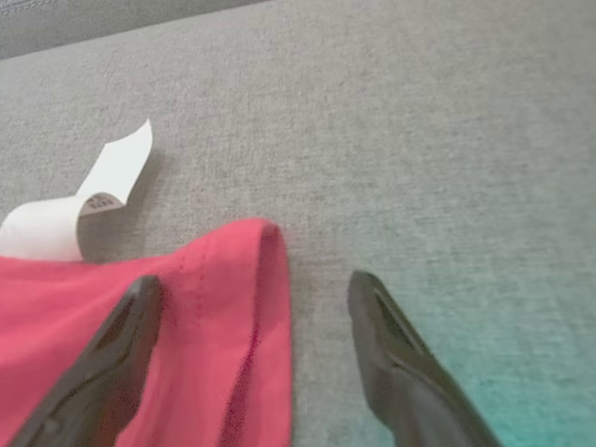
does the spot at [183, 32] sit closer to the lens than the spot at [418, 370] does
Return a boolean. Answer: false
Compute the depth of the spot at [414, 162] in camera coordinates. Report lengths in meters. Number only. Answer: 0.133
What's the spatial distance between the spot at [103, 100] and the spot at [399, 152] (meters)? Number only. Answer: 0.118
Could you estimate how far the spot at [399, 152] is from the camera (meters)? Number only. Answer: 0.136
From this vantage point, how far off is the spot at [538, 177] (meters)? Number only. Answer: 0.124
